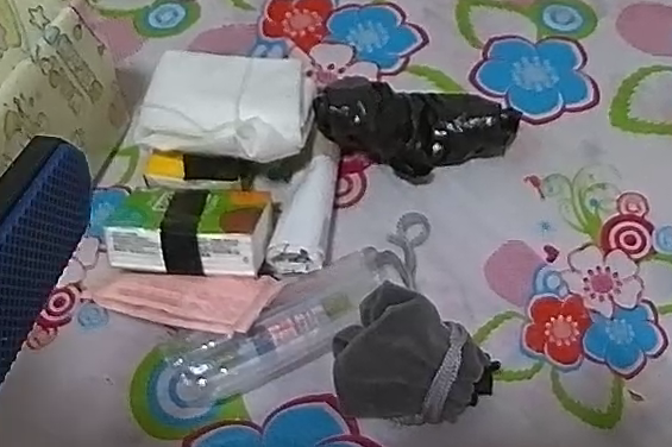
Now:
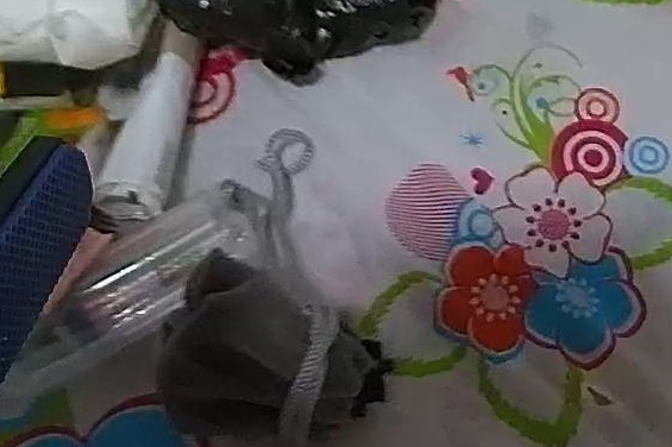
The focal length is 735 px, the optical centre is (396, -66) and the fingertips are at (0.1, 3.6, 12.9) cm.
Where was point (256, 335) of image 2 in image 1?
[417, 336]
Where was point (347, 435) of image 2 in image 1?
[463, 418]
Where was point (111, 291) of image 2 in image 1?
[288, 319]
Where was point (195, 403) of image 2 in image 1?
[370, 387]
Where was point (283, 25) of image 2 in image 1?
[409, 140]
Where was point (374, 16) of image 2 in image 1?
[475, 136]
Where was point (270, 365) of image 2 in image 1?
[424, 358]
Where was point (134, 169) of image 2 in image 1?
[303, 235]
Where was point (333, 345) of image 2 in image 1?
[465, 346]
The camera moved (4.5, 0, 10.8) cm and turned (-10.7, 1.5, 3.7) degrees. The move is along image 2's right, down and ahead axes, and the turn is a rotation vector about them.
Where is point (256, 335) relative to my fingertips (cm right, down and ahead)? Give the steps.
Match in image 1: (417, 336)
Lens distortion: noticeable, but triangulation still works here
Without the rotation = (417, 336) rotated by (10.7, -1.5, -3.7) degrees = (416, 171)
Disparity in y = 171 - 335 = -164 px
Pixels from centre = 171 - (-66) = 237 px
Depth = (focal length * move down - pixels from centre * move ahead) / disparity = (735 * 0 - 237 * 10.8) / (-164) = (0 - 2559.6) / (-164) = -2559.6 / (-164) = 15.6 cm
Right of the camera: about -3.4 cm
Down from the camera: about 9.7 cm
From the fingertips = (right, down, depth) - fingertips = (-3.4, 9.7, 15.6) - (0.1, 3.6, 12.9) = (-3.5, 6.1, 2.7) cm
Would the fingertips close on that exact spot? no
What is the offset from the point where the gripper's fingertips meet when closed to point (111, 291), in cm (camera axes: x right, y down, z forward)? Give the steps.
Match in image 1: (288, 319)
Lens distortion: too large to triangulate
Depth by eye: about 19.9 cm
Right of the camera: about -9.0 cm
Down from the camera: about 11.3 cm
From the fingertips = (right, down, depth) - fingertips = (-9.0, 11.3, 19.9) - (0.1, 3.6, 12.9) = (-9.1, 7.7, 7.0) cm
Would the fingertips close on that exact spot? no
